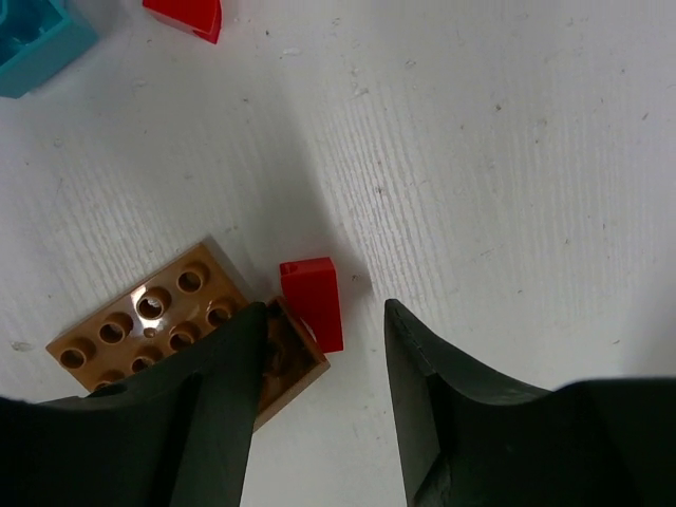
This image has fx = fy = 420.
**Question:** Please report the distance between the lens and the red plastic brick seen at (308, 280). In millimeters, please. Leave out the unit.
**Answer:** 144

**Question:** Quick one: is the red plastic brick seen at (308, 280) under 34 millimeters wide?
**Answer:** yes

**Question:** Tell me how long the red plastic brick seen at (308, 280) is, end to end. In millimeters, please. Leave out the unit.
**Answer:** 29

